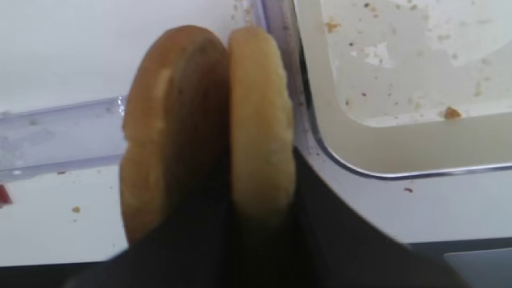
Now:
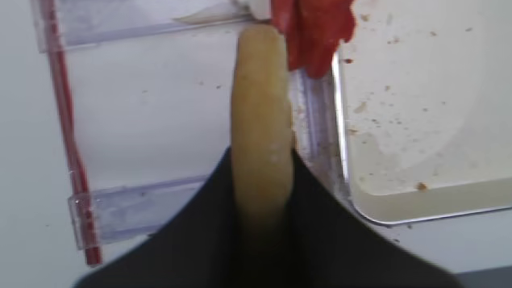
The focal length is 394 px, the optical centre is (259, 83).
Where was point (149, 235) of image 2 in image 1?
[57, 174]
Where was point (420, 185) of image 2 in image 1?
[449, 112]
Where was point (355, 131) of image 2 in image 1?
[336, 26]
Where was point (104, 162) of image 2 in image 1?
out of view
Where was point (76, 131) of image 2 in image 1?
out of view
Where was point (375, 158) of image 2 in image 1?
[371, 70]
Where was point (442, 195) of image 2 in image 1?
[484, 128]
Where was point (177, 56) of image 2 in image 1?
out of view
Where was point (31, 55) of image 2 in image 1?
out of view
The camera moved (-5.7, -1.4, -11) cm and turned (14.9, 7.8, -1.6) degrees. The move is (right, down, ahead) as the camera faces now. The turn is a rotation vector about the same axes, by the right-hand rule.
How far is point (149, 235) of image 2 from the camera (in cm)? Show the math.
In image 1: (57, 174)
Lens distortion: small
Corrected for the turn = (57, 174) rotated by (-14.9, -7.8, 1.6) degrees = (-48, 299)
Parallax in x = -48 − 149 = -197 px
Pixels from centre = -48 − 259 = -307 px
Depth = (focal length × move right − pixels from centre × move ahead) / parallax = (394 × (-5.7) − (-307) × (-11)) / (-197) = (-2245.8 − 3377) / (-197) = -5622.8 / (-197) = 28.5 cm
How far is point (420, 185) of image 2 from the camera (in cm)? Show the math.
In image 1: (449, 112)
Lens distortion: small
Corrected for the turn = (449, 112) rotated by (-14.9, -7.8, 1.6) degrees = (392, 220)
Parallax in y = 220 − 185 = 35 px
Pixels from centre = 220 − 83 = 137 px
Depth = (focal length × move down − pixels from centre × move ahead) / parallax = (394 × (-1.4) − 137 × (-11)) / 35 = (-551.6 − (-1507)) / 35 = 955.4 / 35 = 27.3 cm
